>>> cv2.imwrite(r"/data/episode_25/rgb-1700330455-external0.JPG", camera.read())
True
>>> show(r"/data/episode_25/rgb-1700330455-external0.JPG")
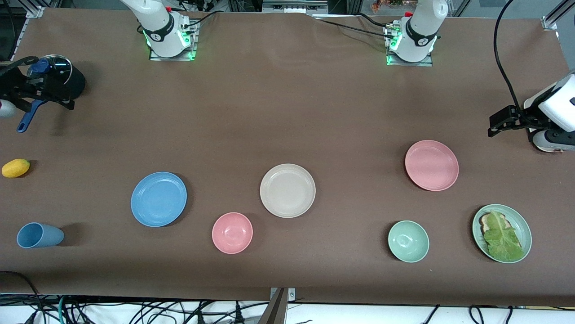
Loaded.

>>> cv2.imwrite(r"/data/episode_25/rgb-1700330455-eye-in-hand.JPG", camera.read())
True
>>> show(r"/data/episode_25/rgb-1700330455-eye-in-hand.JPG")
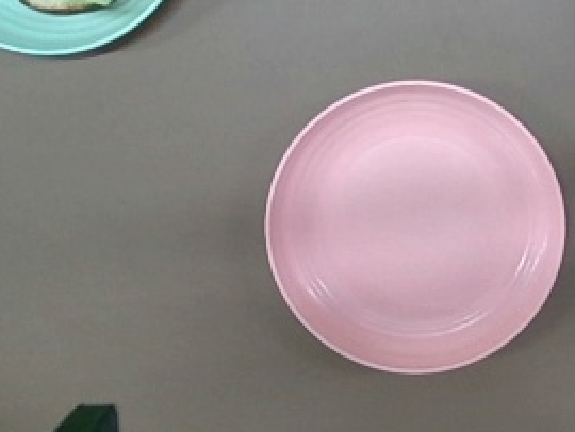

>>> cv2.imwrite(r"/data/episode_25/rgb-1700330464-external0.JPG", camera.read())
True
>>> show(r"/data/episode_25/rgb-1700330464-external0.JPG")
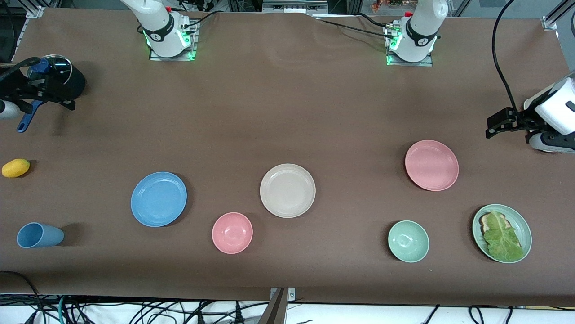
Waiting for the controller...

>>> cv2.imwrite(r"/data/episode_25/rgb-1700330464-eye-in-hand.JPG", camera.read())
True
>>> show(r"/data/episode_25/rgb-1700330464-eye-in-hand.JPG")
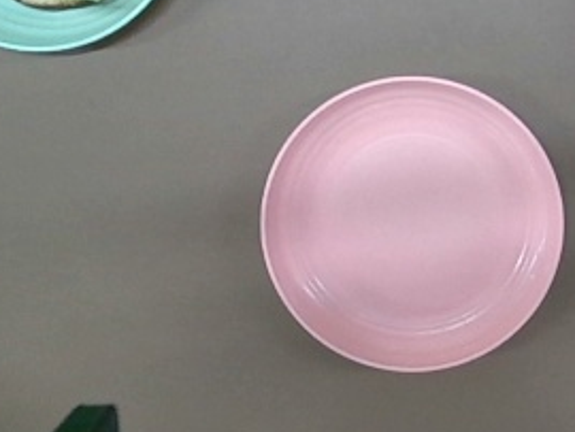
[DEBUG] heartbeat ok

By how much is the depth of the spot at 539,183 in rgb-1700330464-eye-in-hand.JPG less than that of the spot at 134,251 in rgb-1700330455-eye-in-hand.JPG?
3.2 inches.
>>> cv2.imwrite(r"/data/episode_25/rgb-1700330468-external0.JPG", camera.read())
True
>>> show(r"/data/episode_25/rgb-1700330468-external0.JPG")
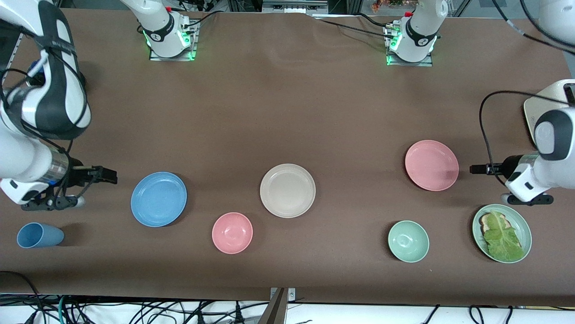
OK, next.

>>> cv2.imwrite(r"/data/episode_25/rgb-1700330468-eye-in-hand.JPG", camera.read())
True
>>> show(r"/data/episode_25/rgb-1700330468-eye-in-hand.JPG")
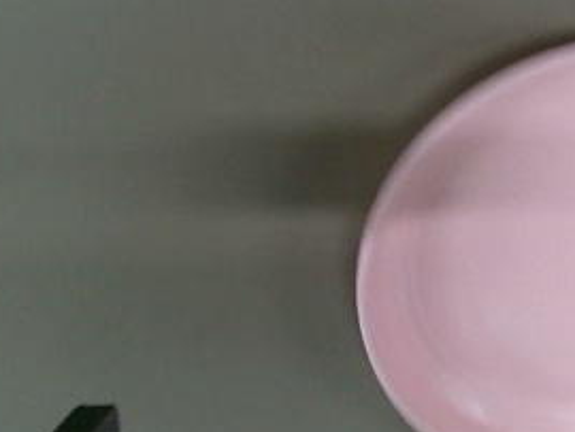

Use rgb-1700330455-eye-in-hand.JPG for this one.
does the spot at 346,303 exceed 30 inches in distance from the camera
No.
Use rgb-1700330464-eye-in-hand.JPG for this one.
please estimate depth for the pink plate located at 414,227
22.0 inches.
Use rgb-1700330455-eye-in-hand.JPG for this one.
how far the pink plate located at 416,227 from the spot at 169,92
7.5 inches.
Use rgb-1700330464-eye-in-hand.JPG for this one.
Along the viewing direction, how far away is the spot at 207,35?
21.8 inches.
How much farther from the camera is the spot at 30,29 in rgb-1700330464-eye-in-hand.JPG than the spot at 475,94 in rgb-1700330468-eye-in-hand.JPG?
11.4 inches.
